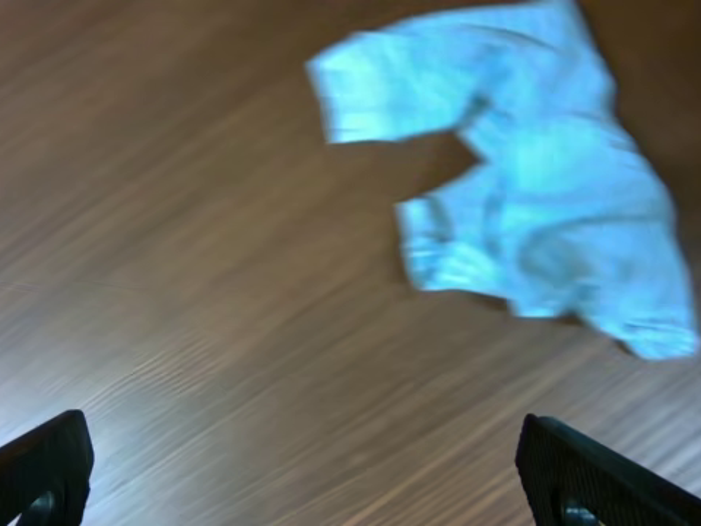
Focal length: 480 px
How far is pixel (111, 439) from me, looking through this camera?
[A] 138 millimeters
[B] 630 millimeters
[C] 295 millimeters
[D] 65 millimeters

[C] 295 millimeters

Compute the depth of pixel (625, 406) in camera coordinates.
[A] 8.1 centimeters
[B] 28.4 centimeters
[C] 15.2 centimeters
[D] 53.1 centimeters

[B] 28.4 centimeters

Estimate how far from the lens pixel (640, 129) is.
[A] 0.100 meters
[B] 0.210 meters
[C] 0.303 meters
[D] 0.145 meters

[C] 0.303 meters

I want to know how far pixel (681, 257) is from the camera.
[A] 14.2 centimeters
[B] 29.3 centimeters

[B] 29.3 centimeters

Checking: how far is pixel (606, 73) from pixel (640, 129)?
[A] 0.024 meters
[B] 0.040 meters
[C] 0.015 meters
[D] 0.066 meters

[B] 0.040 meters

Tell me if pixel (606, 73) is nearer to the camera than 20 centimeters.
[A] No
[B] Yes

[A] No

